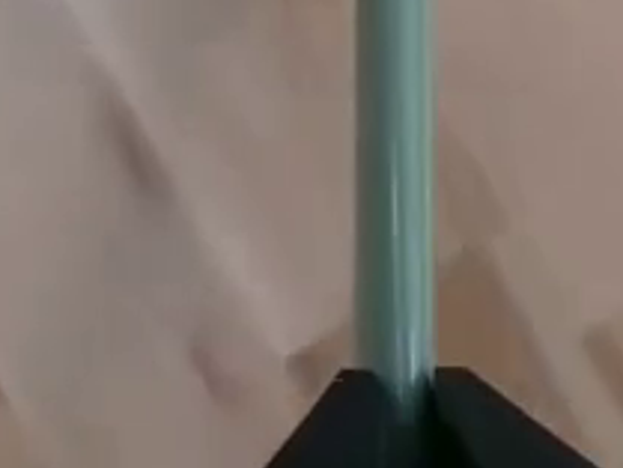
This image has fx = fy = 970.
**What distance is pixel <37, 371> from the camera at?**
Approximately 6.5 inches.

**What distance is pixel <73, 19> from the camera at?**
Approximately 6.7 inches.

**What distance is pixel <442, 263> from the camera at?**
Approximately 6.3 inches.

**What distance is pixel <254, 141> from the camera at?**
Approximately 6.5 inches.

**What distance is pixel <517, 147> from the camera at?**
Approximately 6.4 inches.

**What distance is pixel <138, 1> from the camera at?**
Approximately 6.7 inches.

